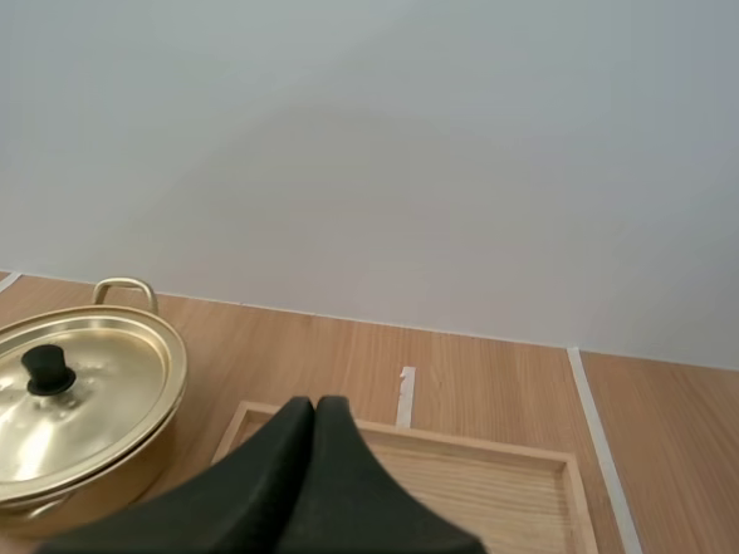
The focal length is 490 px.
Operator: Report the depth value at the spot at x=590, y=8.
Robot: 33.2 cm
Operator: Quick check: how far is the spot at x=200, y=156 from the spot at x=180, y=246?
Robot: 10.6 cm
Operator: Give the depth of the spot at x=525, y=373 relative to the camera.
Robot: 46.2 cm
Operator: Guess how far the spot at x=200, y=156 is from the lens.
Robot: 43.7 cm
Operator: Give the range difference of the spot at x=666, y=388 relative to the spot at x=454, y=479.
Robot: 10.1 cm
